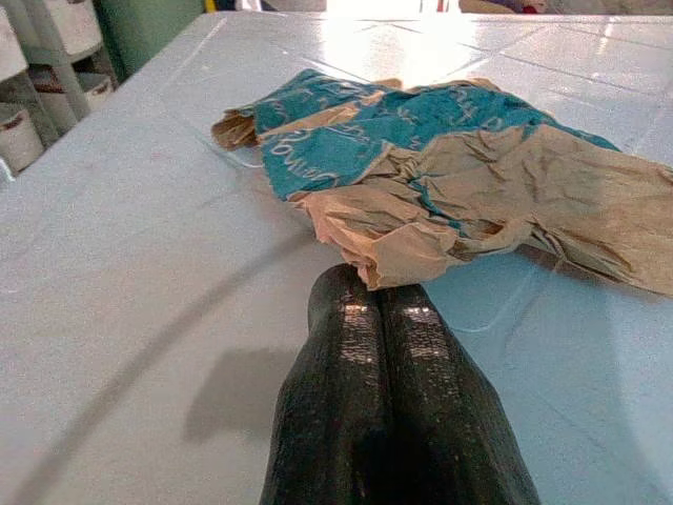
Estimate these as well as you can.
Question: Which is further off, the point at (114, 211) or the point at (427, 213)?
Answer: the point at (114, 211)

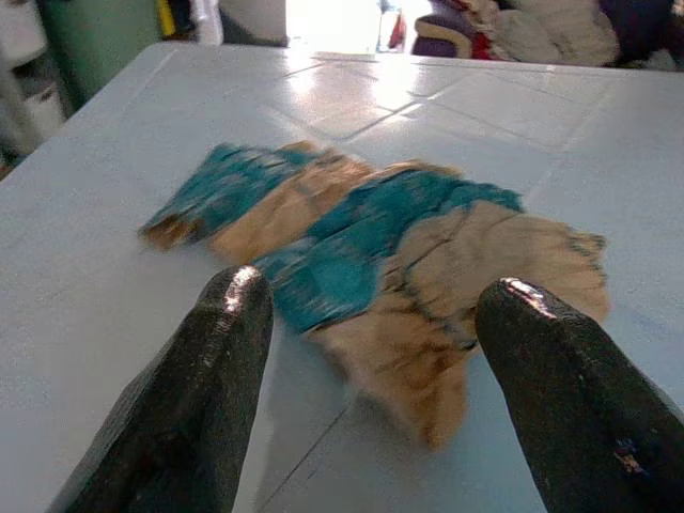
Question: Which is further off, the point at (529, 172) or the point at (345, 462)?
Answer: the point at (529, 172)

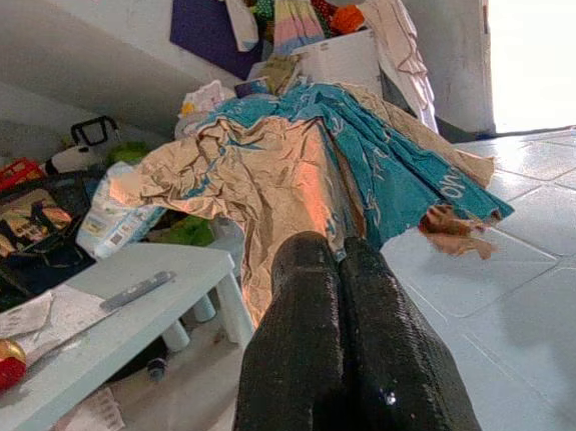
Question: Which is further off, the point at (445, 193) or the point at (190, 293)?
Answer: the point at (190, 293)

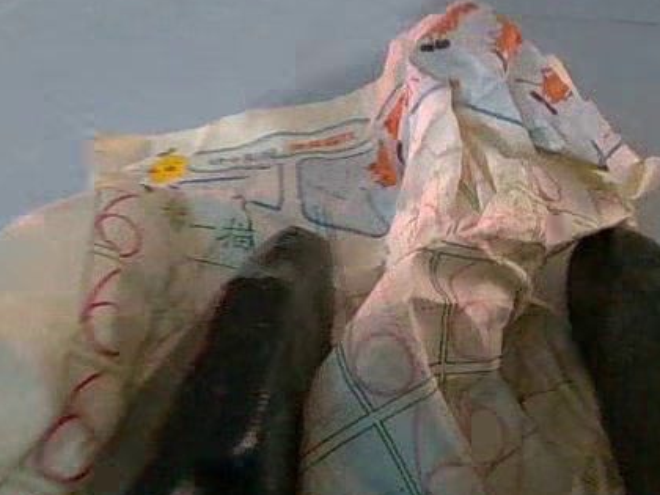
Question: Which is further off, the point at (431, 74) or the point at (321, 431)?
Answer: the point at (431, 74)

